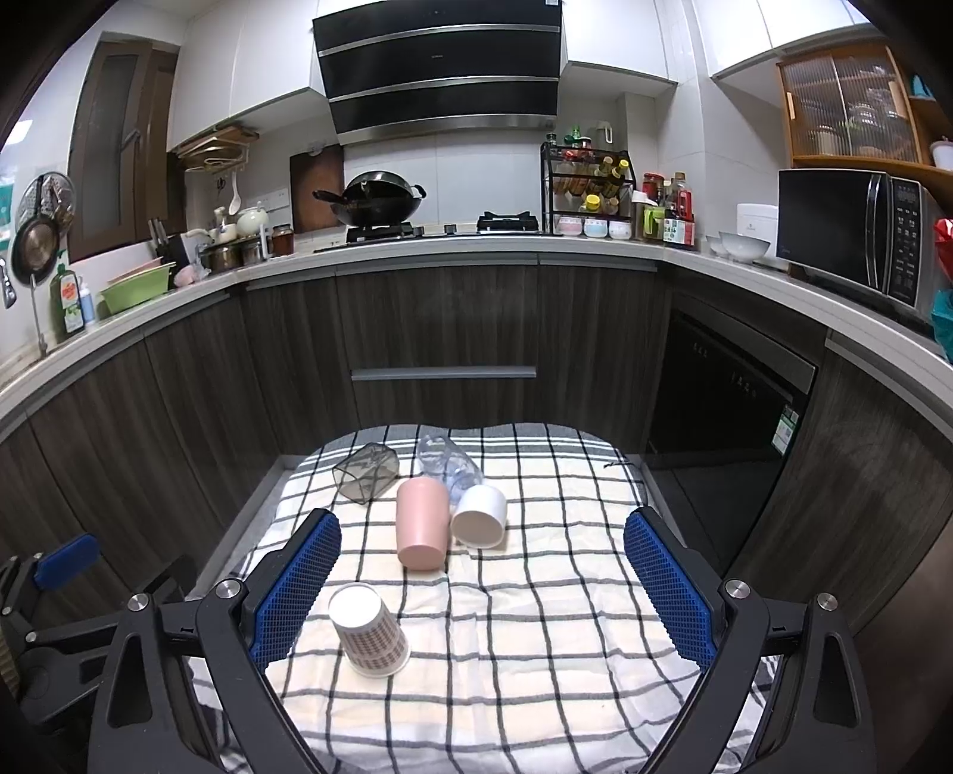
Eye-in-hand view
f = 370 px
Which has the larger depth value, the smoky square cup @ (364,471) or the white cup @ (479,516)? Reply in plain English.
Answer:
Between the smoky square cup @ (364,471) and the white cup @ (479,516), the one lying at greater depth is the smoky square cup.
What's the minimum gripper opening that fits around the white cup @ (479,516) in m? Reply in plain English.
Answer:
Measured across, the white cup @ (479,516) comes to 0.065 meters.
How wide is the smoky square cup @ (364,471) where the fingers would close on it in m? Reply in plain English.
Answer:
The smoky square cup @ (364,471) has a width of 0.078 meters.
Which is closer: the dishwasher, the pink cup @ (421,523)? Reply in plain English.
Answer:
Comparing how far the dishwasher and the pink cup @ (421,523) are from the camera, the nearer is the pink cup.
